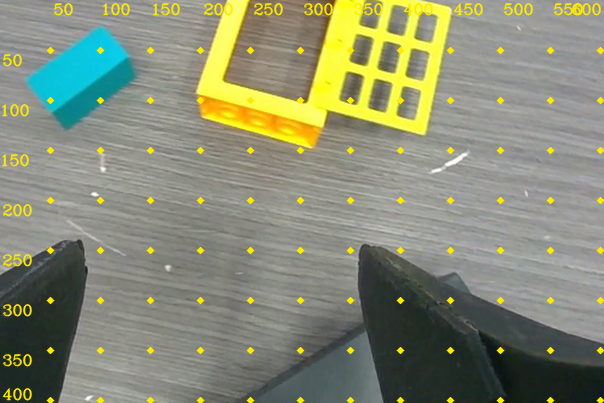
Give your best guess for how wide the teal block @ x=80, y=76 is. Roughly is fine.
The teal block @ x=80, y=76: about 3cm.

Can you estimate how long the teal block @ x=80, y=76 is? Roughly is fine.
About 5cm.

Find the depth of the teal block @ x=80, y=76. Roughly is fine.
Approximately 27cm.

